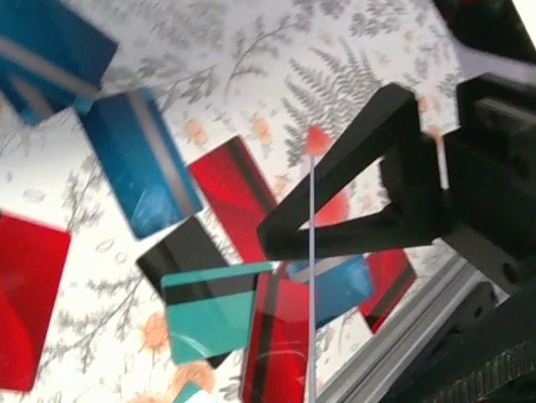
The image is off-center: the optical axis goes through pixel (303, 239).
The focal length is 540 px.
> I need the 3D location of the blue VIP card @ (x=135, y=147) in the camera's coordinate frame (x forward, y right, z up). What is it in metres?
0.327, -0.102, 0.055
